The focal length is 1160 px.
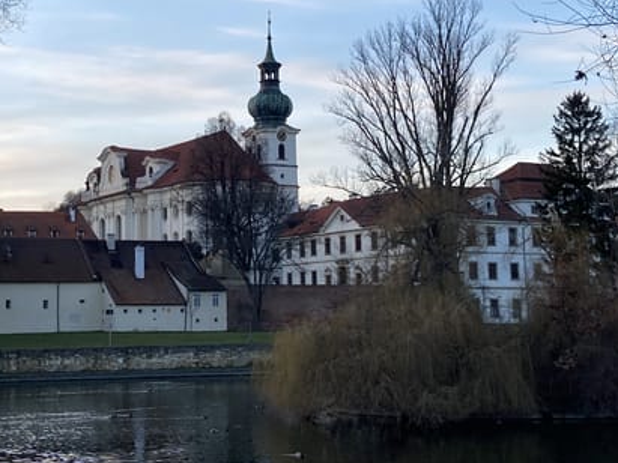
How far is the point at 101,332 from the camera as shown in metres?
63.8

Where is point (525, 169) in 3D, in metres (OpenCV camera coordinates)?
(14.55, -4.22, 79.40)

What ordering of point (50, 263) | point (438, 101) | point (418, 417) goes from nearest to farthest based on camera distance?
point (418, 417) < point (438, 101) < point (50, 263)

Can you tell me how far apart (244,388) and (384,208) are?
1103 cm

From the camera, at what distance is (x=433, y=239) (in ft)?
113

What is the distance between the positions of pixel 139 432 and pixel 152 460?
5294 millimetres

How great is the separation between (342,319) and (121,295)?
35.8 m

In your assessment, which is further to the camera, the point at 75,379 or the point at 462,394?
the point at 75,379

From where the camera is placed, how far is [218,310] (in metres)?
68.8

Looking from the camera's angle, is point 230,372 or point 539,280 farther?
point 230,372

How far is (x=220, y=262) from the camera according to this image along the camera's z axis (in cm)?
7376

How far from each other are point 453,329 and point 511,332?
167 centimetres

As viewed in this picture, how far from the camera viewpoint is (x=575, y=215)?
5066 centimetres

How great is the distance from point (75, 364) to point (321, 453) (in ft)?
90.8

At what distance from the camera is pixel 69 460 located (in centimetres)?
2334

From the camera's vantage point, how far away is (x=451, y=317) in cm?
3037

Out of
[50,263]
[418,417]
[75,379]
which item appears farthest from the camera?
[50,263]

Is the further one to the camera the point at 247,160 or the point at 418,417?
the point at 247,160

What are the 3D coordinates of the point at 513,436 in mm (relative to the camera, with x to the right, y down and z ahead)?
(4808, 4849, 27888)

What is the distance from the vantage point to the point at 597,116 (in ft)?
172

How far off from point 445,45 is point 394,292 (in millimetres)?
10072

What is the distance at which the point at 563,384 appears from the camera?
31249mm

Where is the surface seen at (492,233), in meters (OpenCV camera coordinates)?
(6.81, 0.08, 43.84)
